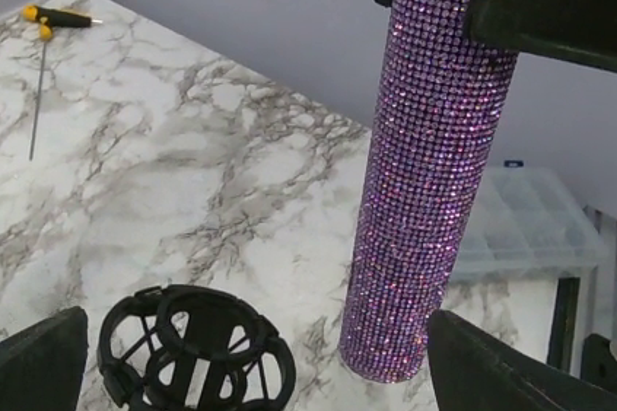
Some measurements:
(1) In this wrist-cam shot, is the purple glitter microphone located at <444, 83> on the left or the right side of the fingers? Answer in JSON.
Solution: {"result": "right"}
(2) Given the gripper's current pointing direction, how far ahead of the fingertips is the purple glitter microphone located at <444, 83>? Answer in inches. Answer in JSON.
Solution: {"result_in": 2.4}
